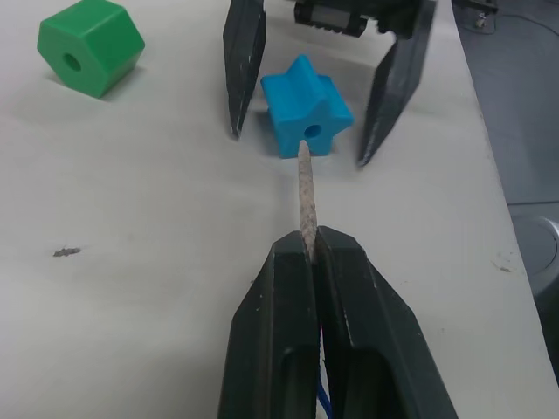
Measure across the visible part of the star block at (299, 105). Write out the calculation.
True size ≈ 4.0 cm
Edges: (280, 73), (328, 154)
Apparent size = √((328 − 280)² + (154 − 73)²) = 94 px
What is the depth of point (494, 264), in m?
0.138
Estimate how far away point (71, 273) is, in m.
0.111
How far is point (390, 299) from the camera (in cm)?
6.7
